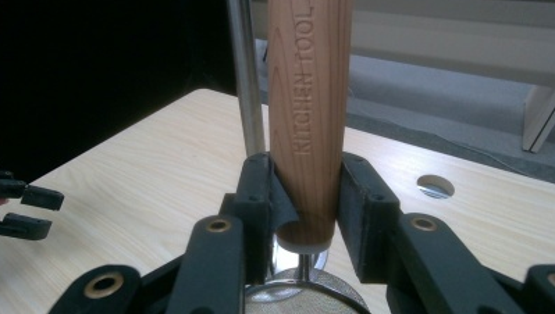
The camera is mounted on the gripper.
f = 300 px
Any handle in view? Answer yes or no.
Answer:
yes
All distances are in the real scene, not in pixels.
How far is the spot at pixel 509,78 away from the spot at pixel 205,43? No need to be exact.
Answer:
150 cm
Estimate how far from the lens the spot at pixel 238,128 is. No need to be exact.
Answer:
56 cm
